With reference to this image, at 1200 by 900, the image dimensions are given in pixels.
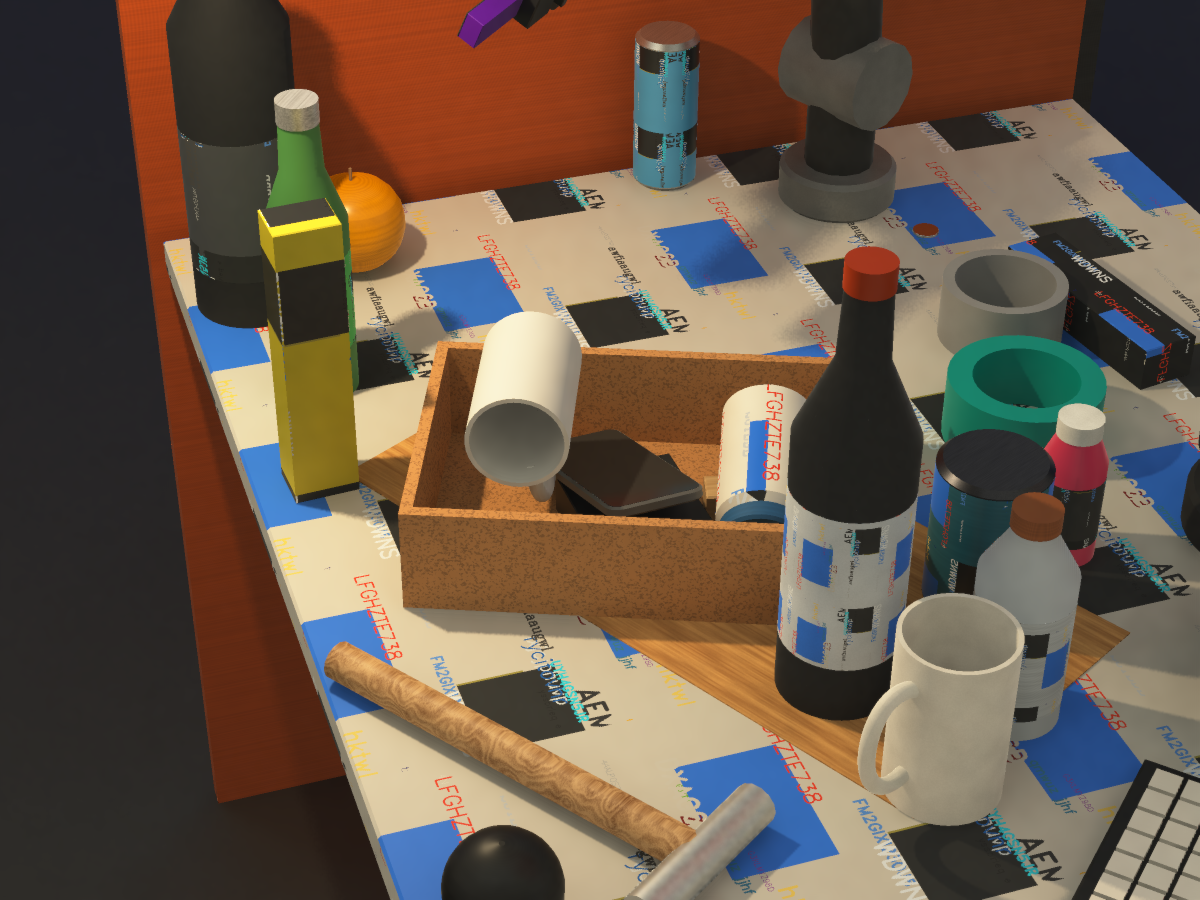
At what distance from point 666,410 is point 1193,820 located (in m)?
0.483

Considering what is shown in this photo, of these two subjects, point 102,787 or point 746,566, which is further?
point 102,787

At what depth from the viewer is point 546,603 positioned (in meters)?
1.464

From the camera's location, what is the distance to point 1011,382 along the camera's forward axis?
5.442 ft

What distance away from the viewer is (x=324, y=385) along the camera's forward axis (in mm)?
1520

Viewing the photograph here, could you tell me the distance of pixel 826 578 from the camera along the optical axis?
52.32 inches

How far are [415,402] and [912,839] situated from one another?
1.770ft

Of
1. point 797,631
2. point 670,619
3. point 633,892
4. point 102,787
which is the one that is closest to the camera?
point 633,892

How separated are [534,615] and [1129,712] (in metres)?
0.376

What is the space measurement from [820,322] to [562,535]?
1.339 feet

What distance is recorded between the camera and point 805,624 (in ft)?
4.451

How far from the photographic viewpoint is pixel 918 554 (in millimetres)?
1522

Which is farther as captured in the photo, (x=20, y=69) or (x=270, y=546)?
(x=20, y=69)

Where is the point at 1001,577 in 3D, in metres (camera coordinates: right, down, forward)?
(0.231, 0.073, 1.320)

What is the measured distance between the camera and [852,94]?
5.924 ft

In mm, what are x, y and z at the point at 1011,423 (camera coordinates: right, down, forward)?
(282, -18, 1570)

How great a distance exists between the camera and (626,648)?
4.737ft

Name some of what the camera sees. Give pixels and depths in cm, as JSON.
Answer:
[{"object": "box", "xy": [1116, 318], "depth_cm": 170.0}]
